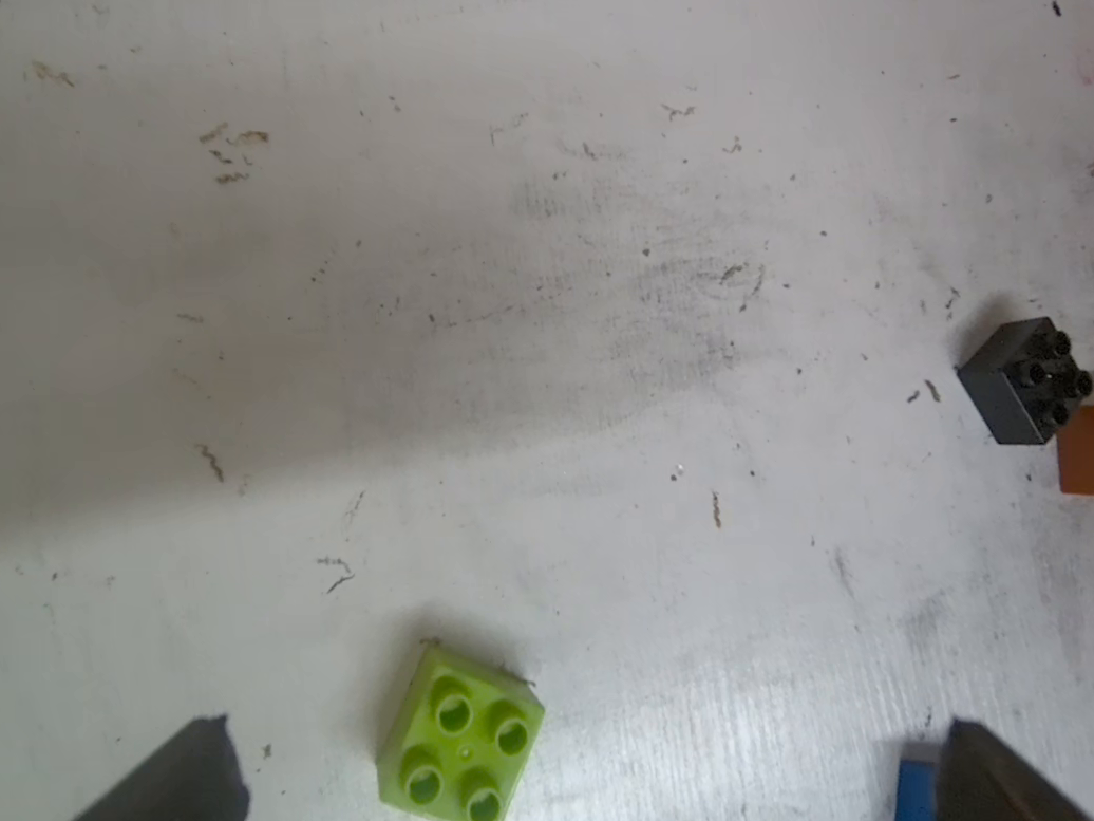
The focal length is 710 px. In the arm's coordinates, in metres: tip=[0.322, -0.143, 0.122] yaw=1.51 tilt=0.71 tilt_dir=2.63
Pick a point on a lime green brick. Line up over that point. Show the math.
Lime green brick: at (460, 742)
Going straight down, the gripper lands at: (449, 615)
Gap right in the image ~ 0.000 m
Gap up in the image ~ -0.025 m
Image right, in the arm's axes = (cos(yaw), sin(yaw)) = (cos(1.51), sin(1.51)) = (0.061, 0.998)
Image up, in the arm's axes = (-sin(yaw), cos(yaw)) = (-0.998, 0.061)
Move = gap right * image right + gap up * image up = 0.000 * (0.061, 0.998) + (-0.025) * (-0.998, 0.061) = (0.025, -0.002) m
Target = tip + move = (0.322, -0.143) + (0.025, -0.002) = (0.347, -0.145) m
Distance to move = sqrt(0.025**2 + (-0.002)**2) = 0.025 m
Lined up before moving (within 0.02 m)? 0.025 >= 0.02, so no
